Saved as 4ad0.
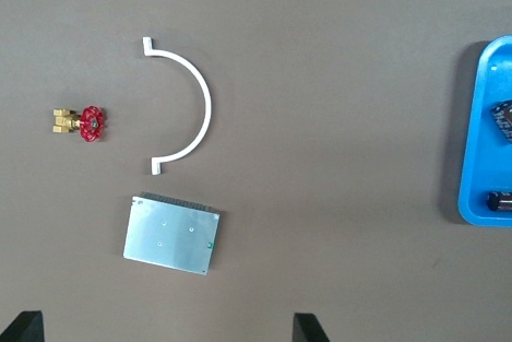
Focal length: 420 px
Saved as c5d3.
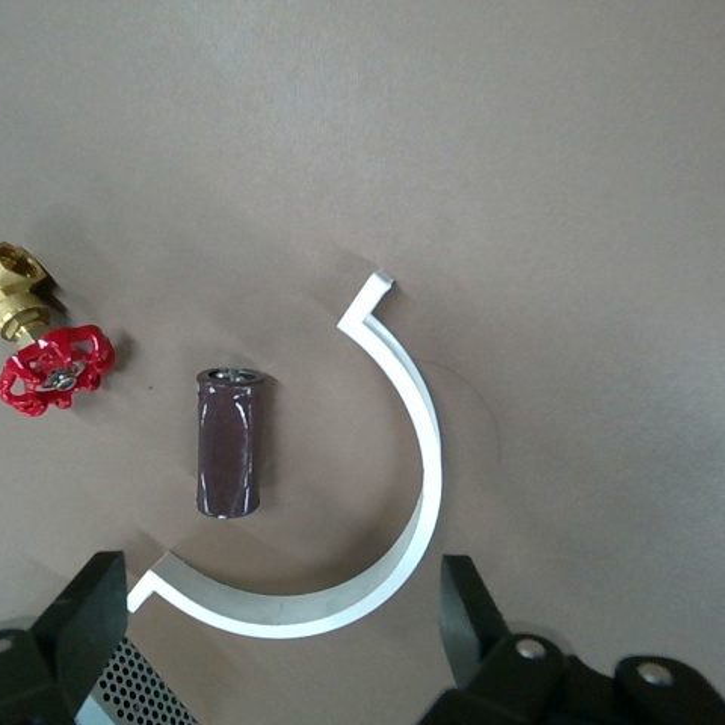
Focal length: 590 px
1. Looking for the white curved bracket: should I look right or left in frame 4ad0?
Left.
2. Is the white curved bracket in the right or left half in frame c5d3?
Left.
